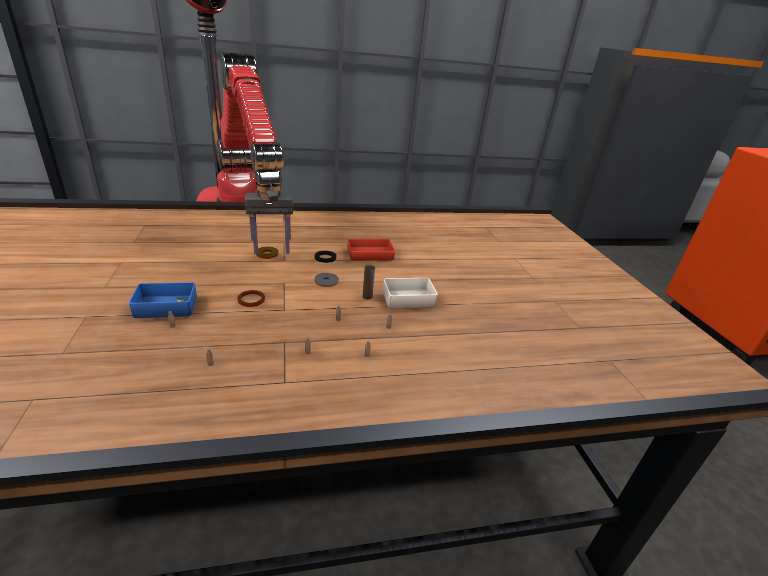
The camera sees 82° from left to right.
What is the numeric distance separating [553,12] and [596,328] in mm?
3173

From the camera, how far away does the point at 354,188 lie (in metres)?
3.762

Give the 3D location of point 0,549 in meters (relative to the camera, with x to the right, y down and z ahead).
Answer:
(-1.203, 0.820, 1.382)

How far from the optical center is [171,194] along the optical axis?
11.477 ft

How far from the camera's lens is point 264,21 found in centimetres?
301.7

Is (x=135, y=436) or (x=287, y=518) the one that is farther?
(x=287, y=518)

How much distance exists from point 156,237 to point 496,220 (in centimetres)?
123.2

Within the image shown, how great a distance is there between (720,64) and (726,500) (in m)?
3.209

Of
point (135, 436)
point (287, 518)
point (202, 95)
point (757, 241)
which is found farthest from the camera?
point (202, 95)

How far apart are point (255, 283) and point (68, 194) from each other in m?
3.054

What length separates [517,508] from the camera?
1662mm

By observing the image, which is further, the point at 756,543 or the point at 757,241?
the point at 757,241

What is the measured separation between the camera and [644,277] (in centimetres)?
344.0

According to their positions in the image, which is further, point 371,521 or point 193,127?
point 193,127

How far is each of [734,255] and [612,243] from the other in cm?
148.7

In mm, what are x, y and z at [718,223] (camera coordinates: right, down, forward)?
(1967, -379, 2591)

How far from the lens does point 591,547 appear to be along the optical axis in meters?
1.480

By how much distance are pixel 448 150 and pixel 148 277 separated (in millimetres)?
3047

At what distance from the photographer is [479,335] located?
42.87 inches

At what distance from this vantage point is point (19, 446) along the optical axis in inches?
28.11

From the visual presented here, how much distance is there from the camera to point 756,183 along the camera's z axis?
93.55 inches

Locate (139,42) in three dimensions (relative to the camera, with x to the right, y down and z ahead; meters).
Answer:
(-1.634, -1.641, 2.945)

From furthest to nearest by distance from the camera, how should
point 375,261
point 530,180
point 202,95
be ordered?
1. point 530,180
2. point 202,95
3. point 375,261
